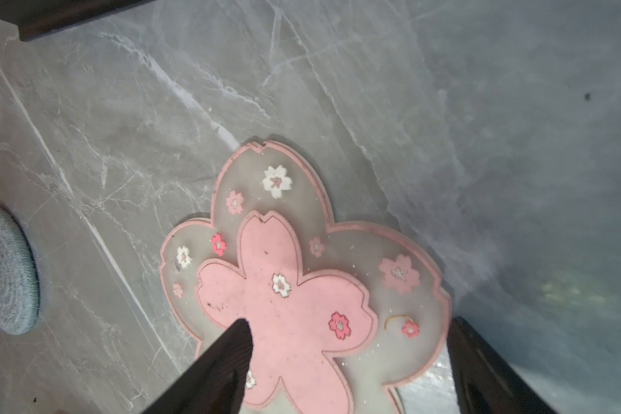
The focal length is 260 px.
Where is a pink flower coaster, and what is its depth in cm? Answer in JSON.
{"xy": [338, 294], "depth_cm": 11.1}
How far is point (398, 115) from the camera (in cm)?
9.5
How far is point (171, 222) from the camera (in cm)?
14.6
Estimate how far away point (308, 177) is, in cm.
11.2
